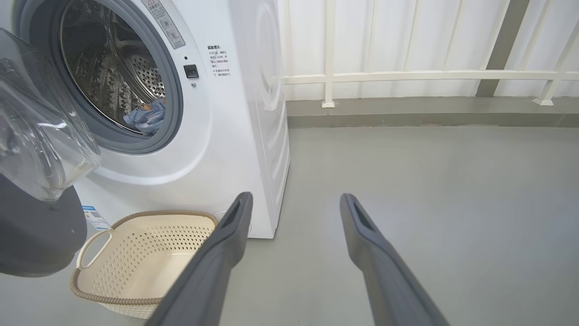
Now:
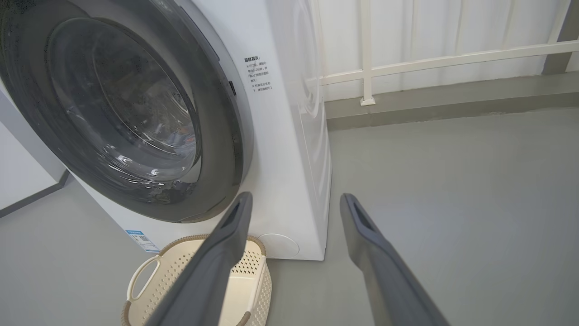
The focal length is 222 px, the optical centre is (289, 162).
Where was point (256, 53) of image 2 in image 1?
[217, 42]
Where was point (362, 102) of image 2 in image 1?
[322, 104]
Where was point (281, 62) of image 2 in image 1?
[240, 53]
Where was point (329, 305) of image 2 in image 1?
[273, 276]
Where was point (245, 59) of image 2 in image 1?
[208, 47]
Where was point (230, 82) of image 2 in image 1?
[194, 65]
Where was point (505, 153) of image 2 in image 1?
[436, 158]
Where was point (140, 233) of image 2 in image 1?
[92, 209]
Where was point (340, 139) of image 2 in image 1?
[301, 136]
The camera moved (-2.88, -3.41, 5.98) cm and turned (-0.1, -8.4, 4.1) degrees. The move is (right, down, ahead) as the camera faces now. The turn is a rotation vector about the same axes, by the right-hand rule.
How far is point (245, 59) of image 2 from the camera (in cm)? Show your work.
Match in image 1: (208, 47)
Lens distortion: small
Corrected for the turn = (208, 47) rotated by (0.1, 8.4, -4.1) degrees = (236, 56)
Parallax in x = 236 - 245 = -9 px, too small to triangulate
Depth ≈ 30.1 cm
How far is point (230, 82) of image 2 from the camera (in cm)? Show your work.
Match in image 1: (194, 65)
Lens distortion: small
Corrected for the turn = (194, 65) rotated by (0.1, 8.4, -4.1) degrees = (224, 75)
Parallax in y = 75 - 82 = -7 px, too small to triangulate
Depth ≈ 29.6 cm
